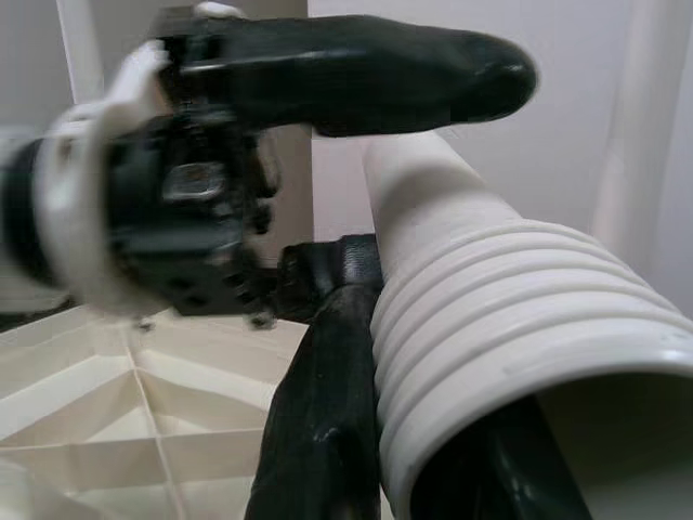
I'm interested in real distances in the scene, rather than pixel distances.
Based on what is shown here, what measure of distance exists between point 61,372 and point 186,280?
0.304 metres

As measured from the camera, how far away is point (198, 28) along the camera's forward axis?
0.089 meters

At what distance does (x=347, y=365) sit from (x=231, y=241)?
4.6cm

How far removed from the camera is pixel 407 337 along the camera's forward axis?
0.199ft

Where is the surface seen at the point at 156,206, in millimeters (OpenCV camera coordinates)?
(-41, -10, 94)

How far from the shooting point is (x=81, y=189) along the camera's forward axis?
0.306 feet

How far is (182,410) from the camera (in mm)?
296

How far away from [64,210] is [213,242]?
3.2cm

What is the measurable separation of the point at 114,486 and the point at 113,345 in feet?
0.510

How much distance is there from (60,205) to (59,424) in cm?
23.6

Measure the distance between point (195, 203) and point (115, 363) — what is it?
309 millimetres

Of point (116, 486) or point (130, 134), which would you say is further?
point (116, 486)

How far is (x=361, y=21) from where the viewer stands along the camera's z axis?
0.086 metres

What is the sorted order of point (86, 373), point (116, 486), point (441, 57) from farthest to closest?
point (86, 373)
point (116, 486)
point (441, 57)

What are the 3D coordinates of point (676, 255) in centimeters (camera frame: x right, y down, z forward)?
(31.7, 0.2, 42.1)

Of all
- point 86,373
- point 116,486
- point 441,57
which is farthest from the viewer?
point 86,373

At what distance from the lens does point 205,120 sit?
3.45 inches

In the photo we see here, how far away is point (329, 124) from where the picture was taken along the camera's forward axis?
8.7 cm

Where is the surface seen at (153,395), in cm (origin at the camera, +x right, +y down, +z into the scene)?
(-13.5, 9.8, 30.1)

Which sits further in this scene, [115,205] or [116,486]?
[116,486]

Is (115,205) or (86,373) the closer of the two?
(115,205)

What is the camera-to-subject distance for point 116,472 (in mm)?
232

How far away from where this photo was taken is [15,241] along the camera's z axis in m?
0.100
